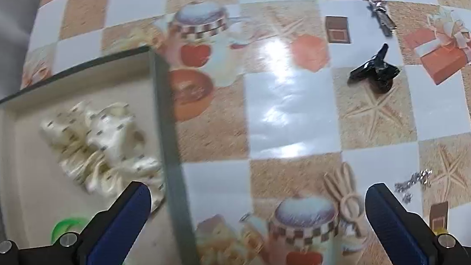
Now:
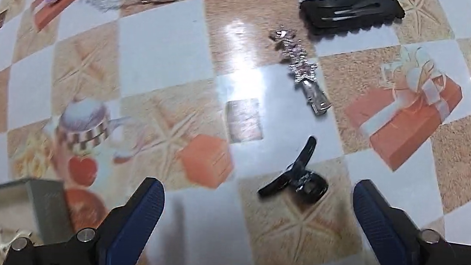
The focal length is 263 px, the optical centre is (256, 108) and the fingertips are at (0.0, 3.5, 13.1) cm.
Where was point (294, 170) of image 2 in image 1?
[378, 59]
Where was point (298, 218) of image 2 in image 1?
[374, 103]
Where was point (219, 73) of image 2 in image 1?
out of view
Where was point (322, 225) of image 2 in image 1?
[389, 112]
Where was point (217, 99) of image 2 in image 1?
[318, 13]
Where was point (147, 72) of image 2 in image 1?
out of view
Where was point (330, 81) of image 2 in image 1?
[394, 17]
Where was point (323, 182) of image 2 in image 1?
[392, 79]
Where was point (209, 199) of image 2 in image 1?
[311, 79]
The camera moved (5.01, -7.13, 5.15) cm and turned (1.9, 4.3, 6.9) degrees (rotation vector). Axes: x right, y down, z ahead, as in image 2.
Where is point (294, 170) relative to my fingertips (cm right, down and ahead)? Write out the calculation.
In image 1: (378, 59)
Lens distortion: too large to triangulate
Depth ≈ 14.4 cm
Right of the camera = (x - centre x) × depth / focal length = (294 - 256) × 14.4 / 263 = 2.1 cm
Down from the camera = (y - centre y) × depth / focal length = (170 - 108) × 14.4 / 263 = 3.4 cm
From the fingertips = (right, down, depth) - fingertips = (2.1, 3.4, 14.4) - (0.0, 3.5, 13.1) = (2.1, -0.1, 1.3) cm
Between the fingers? maybe
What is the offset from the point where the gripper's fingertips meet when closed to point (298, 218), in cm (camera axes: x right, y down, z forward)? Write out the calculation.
In image 1: (374, 103)
Lens distortion: too large to triangulate
Depth ≈ 14.1 cm
Right of the camera ≈ 2.4 cm
Down from the camera ≈ 6.3 cm
From the fingertips = (right, down, depth) - fingertips = (2.4, 6.3, 14.1) - (0.0, 3.5, 13.1) = (2.4, 2.8, 1.0) cm
Between the fingers? no
